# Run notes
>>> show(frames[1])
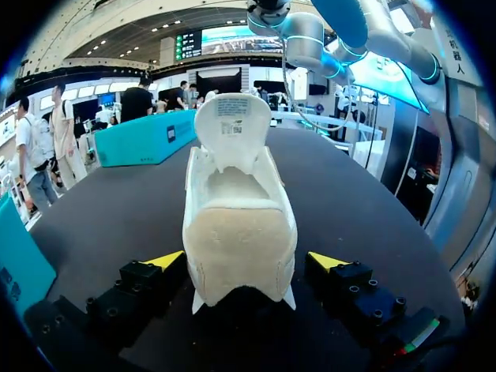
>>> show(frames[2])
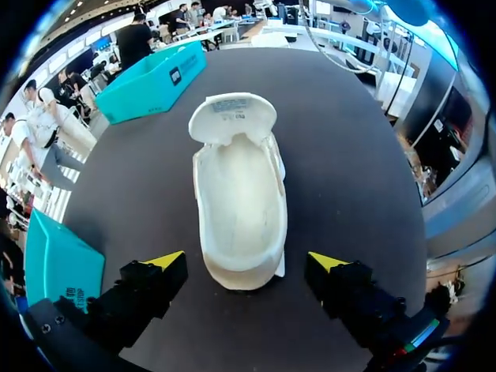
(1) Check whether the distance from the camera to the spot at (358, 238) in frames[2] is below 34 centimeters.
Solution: Yes.
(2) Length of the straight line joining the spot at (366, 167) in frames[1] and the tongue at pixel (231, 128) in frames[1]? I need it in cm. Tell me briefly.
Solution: Approximately 197.9 centimeters.
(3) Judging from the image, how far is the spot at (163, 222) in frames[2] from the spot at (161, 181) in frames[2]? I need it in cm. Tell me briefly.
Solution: It's about 8.6 centimeters.
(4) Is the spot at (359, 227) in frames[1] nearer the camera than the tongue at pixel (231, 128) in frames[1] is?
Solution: No.
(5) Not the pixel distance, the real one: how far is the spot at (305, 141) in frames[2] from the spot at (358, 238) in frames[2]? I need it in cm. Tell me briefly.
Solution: Roughly 20.0 centimeters.
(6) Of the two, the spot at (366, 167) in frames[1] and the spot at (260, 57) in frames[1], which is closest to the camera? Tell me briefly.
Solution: The spot at (366, 167) in frames[1] sits closer.
